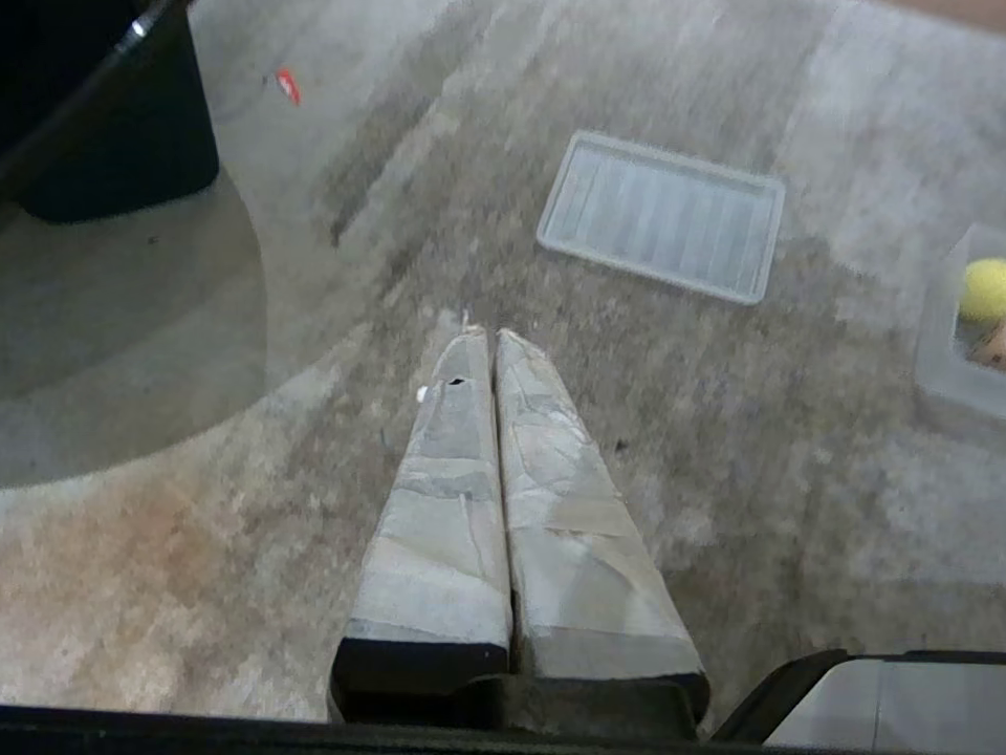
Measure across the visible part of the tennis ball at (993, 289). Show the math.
Actual span: about 6.5 cm
Edge pixels: (993, 258), (993, 320)
Apparent span = 320 - 258 = 62 px
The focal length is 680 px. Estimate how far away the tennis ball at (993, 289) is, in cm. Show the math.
Depth = focal length * actual span / apparent span = 680 * 6.5 / 62 = 71.3 cm
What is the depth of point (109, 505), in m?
0.70
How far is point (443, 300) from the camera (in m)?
0.78
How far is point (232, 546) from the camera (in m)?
0.67
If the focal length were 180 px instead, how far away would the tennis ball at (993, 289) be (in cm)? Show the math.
Depth = focal length * actual span / apparent span = 180 * 6.5 / 62 = 18.9 cm
